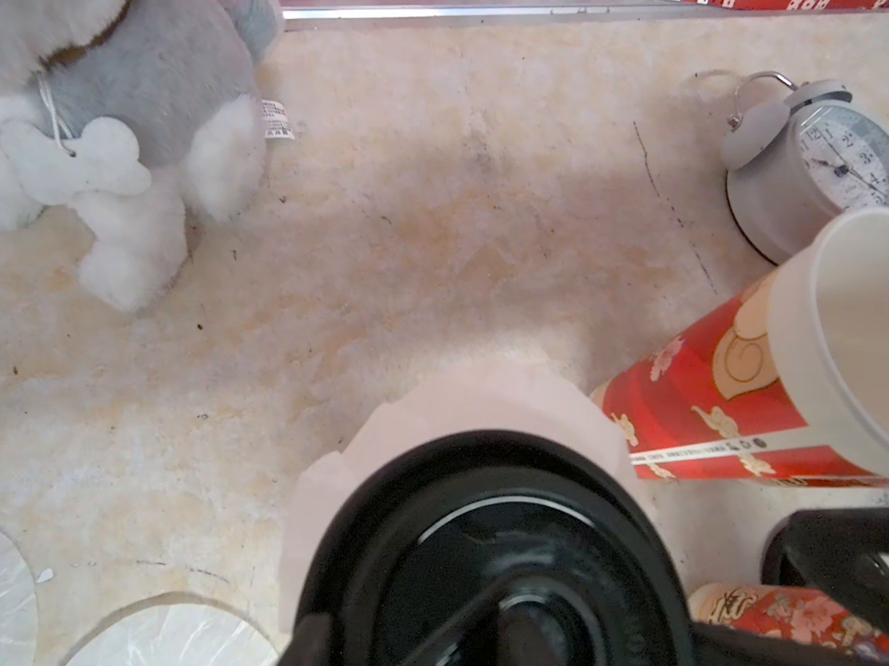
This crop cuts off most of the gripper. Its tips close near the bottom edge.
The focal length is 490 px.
### How far the fingers are from the grey clock in centimetres?
43.3 centimetres

### For a straight-on approach to the black lid, what lateral and vertical repositioning does the gripper need first in centimetres?
3.9 centimetres to the right / 1.2 centimetres up

### Must the jaws be moved left so they line up with the red cup?
no

